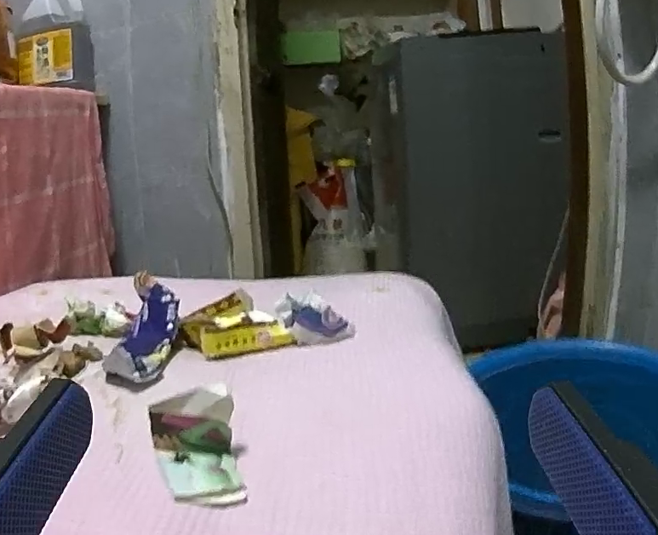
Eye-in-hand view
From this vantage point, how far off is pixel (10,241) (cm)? 56.1
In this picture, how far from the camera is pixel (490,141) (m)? 1.252
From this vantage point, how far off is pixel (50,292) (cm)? 48.1
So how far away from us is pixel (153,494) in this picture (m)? 0.212
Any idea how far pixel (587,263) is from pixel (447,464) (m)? 0.894
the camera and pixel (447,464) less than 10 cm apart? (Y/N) N
